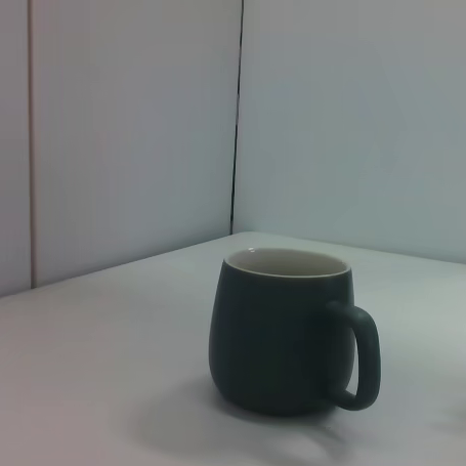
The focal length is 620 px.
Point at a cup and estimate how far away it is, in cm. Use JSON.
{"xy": [287, 323], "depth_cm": 32.4}
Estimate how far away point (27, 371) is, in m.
0.388
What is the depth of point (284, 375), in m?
0.331
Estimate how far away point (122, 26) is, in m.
0.618
